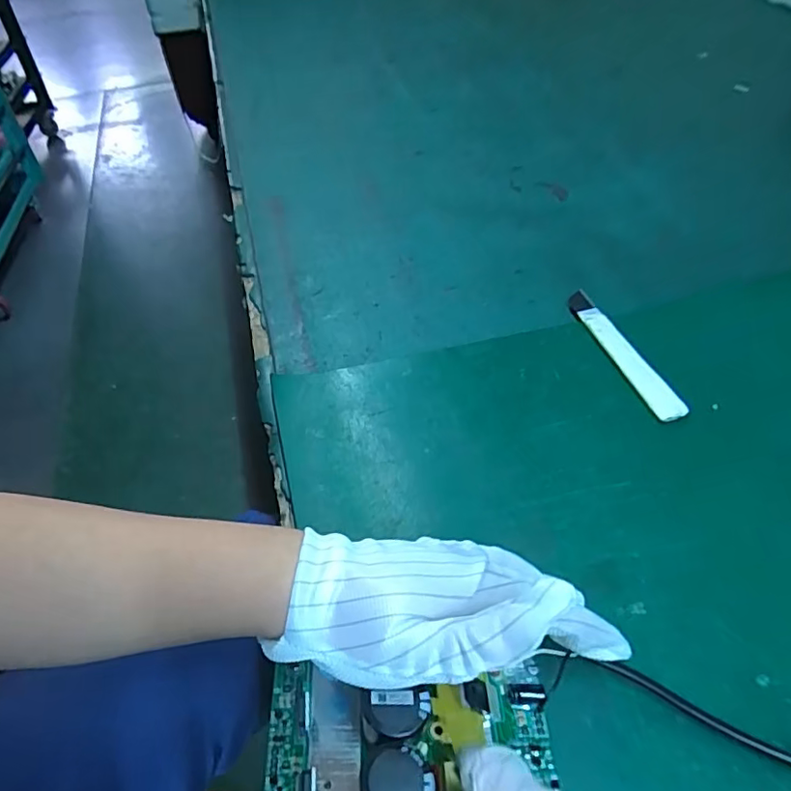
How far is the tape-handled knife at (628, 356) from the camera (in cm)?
43.5
